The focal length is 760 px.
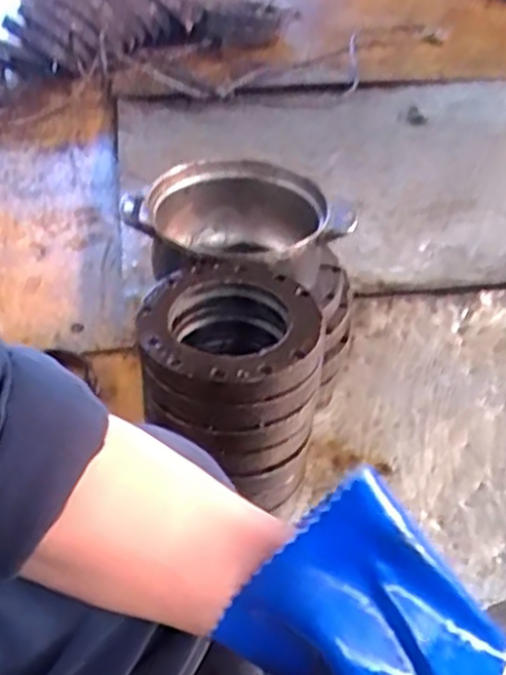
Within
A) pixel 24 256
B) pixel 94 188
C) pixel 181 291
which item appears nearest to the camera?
pixel 181 291

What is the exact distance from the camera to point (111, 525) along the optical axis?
0.340 meters

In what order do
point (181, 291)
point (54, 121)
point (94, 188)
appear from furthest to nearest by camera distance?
point (54, 121)
point (94, 188)
point (181, 291)

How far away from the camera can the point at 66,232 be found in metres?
1.534

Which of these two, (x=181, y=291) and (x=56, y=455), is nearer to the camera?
(x=56, y=455)

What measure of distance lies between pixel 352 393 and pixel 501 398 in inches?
8.50

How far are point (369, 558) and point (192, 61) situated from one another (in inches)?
81.42

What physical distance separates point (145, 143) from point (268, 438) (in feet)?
3.493

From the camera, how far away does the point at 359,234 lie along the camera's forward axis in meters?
1.507

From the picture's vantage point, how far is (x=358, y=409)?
111.2cm

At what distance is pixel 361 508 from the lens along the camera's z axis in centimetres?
31.2

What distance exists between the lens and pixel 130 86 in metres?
1.999

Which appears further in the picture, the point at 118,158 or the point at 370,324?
the point at 118,158

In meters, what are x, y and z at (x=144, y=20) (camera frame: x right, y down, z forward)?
(-0.310, -0.890, 2.257)

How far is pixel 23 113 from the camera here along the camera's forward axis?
1.949 metres

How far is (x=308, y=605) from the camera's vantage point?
32.1 centimetres

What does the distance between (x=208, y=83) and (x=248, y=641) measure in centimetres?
186.4

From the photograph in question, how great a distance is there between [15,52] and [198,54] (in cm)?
49.7

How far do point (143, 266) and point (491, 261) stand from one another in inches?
23.99

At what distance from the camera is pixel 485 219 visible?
1524mm

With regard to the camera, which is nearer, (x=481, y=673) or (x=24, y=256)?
(x=481, y=673)

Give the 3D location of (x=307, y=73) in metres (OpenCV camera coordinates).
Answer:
(0.141, -0.694, 2.128)

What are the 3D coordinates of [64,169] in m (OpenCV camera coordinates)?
(-0.423, -0.375, 1.741)
